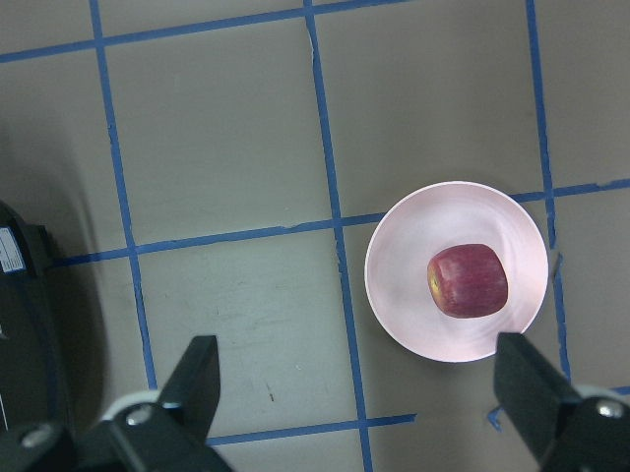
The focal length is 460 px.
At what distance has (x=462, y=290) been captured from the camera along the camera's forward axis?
0.445m

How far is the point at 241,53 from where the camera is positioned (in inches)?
20.16

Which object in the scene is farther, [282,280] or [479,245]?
[282,280]

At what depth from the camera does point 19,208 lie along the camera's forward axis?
1.726 feet

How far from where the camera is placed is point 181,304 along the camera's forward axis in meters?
0.532

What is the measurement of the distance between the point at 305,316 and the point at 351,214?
0.420 ft

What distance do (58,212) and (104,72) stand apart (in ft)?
0.552

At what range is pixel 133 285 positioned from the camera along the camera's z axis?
53.2 centimetres

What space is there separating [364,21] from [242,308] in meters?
0.350

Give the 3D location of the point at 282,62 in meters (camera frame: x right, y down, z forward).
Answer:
(-0.046, -0.191, 0.512)

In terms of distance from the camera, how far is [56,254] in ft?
1.737

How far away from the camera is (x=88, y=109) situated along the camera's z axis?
519mm

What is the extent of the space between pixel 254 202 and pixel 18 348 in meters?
0.280

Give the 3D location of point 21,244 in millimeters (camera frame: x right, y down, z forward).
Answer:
(-309, 10, 470)

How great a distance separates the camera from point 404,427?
0.537 metres

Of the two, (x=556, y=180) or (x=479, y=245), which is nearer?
(x=479, y=245)

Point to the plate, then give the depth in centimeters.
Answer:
(413,315), 51.9 centimeters

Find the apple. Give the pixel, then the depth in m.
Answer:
(470, 281), 0.444 m
